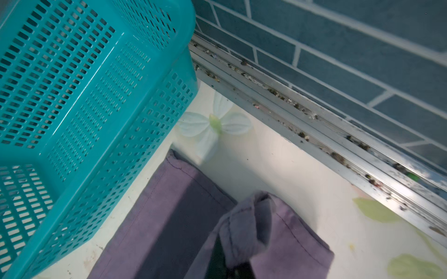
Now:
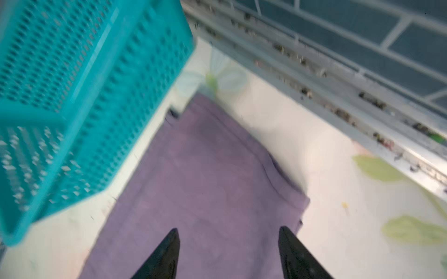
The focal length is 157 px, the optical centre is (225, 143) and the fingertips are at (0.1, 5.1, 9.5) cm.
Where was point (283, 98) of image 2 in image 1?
[285, 142]
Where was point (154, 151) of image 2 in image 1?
[153, 194]
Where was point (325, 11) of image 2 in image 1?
[319, 74]
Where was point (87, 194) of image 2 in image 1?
[70, 249]
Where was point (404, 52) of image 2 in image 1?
[386, 113]
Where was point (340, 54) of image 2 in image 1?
[329, 104]
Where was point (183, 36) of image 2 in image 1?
[191, 84]
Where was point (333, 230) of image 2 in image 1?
[345, 274]
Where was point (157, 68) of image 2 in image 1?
[164, 114]
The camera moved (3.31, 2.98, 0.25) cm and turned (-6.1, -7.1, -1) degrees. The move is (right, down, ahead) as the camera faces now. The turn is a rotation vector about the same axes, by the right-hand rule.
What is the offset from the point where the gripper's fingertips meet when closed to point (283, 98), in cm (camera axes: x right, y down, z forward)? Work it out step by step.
Match in image 1: (285, 142)
Lens distortion: small, but non-square pixels can throw off triangulation
Depth ≈ 18.2 cm
Right of the camera ≈ 6.8 cm
Down from the camera ≈ -4.9 cm
Offset = (right, down, depth) - fingertips = (6.8, -4.9, 18.2) - (0.1, 5.1, 9.5) = (6.7, -10.0, 8.7) cm
Between the fingers? no
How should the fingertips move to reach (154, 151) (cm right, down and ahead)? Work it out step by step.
Match in image 1: (153, 194)
Lens distortion: small
With the camera's turn undone = (153, 194) rotated by (6.1, 7.1, 1) degrees = (176, 173)
Parallax in x = 176 - 154 = 22 px
Pixels from centre = 176 - 225 = -49 px
Depth = (focal length × move right - pixels from centre × move ahead) / parallax = (157 × 3.31 - (-49) × 0.25) / 22 = (519.67 - (-12.25)) / 22 = 531.92 / 22 = 24.2 cm
Right of the camera = (x - centre x) × depth / focal length = (154 - 225) × 24.2 / 157 = -10.9 cm
Down from the camera = (y - centre y) × depth / focal length = (151 - 143) × 24.2 / 157 = 1.2 cm
Offset = (right, down, depth) - fingertips = (-10.9, 1.2, 24.2) - (0.1, 5.1, 9.5) = (-11.0, -3.9, 14.7) cm
Between the fingers? no
